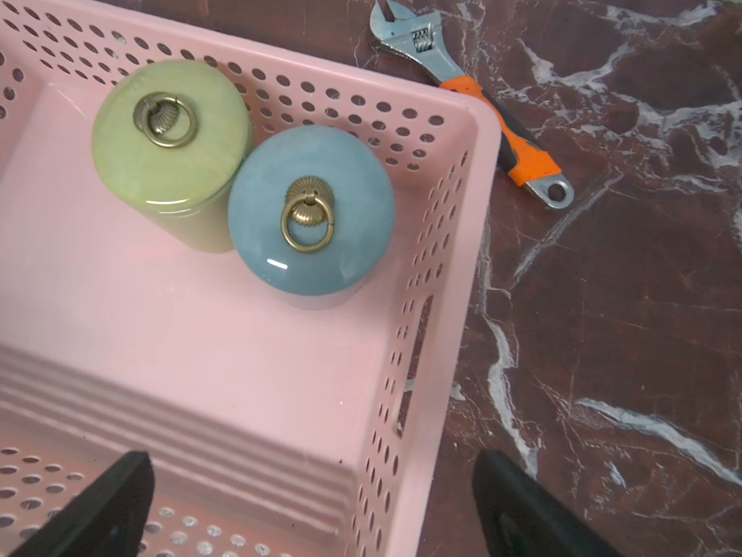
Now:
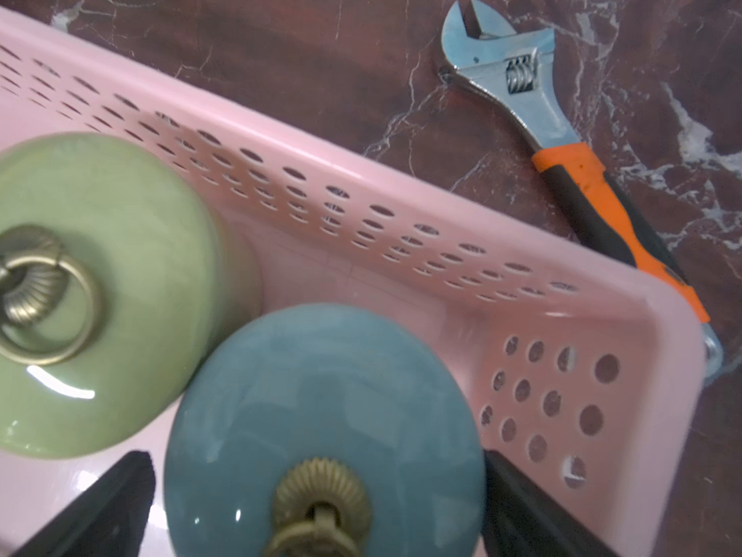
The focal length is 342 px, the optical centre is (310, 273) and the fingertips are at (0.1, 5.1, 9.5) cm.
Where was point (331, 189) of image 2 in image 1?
[303, 85]
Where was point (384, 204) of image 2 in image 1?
[334, 86]
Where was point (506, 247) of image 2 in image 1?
[401, 96]
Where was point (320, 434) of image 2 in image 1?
[308, 169]
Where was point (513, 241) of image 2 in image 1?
[404, 93]
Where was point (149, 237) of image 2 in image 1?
[214, 98]
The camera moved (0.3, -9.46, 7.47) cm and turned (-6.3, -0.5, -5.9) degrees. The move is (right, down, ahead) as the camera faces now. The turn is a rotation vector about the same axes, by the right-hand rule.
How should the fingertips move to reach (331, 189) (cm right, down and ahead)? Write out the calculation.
Same point in image 1: (303, 85)
Lens distortion: small, but non-square pixels can throw off triangulation
Estimated depth ~ 11.0 cm
Right of the camera ~ 0.7 cm
Down from the camera ~ -2.5 cm
Offset = (right, down, depth) - fingertips = (0.7, -2.5, 11.0) - (0.1, 5.1, 9.5) = (0.6, -7.6, 1.5) cm
Between the fingers? no
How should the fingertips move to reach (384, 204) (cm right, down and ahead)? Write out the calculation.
Same point in image 1: (334, 86)
Lens distortion: small, but non-square pixels can throw off triangulation
Estimated depth ~ 10.1 cm
Right of the camera = (x - centre x) * depth / focal length = (384 - 310) * 10.1 / 342 = 2.2 cm
Down from the camera = (y - centre y) * depth / focal length = (204 - 273) * 10.1 / 342 = -2.0 cm
Offset = (right, down, depth) - fingertips = (2.2, -2.0, 10.1) - (0.1, 5.1, 9.5) = (2.1, -7.1, 0.6) cm
Between the fingers? no
